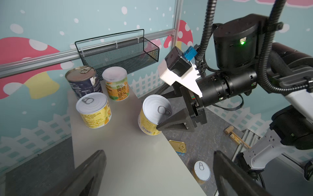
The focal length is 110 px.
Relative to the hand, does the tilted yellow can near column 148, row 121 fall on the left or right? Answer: The answer is left.
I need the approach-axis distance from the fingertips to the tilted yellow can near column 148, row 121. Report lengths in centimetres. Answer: Estimated 13cm.
